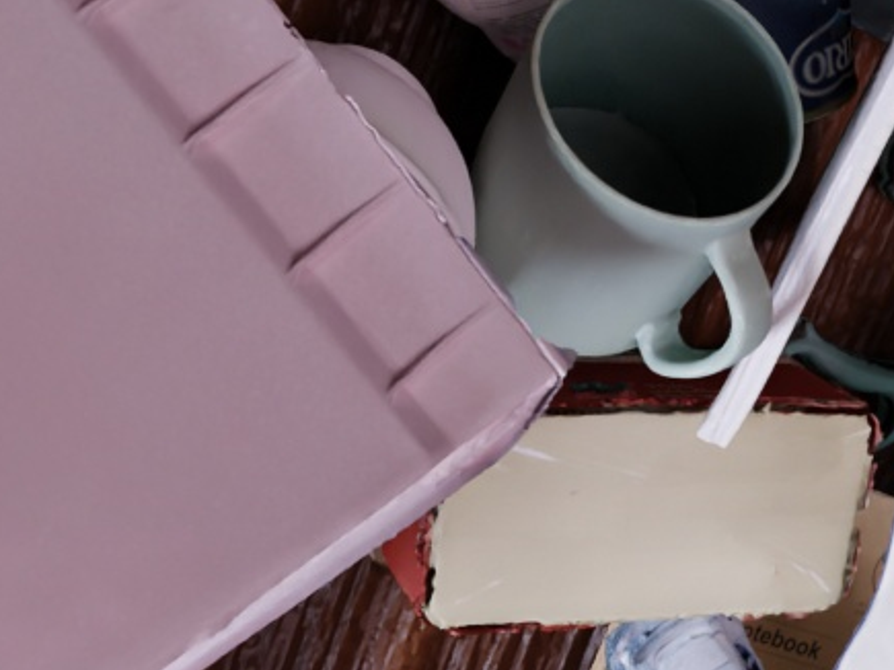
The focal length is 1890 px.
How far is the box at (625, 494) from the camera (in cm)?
66.3
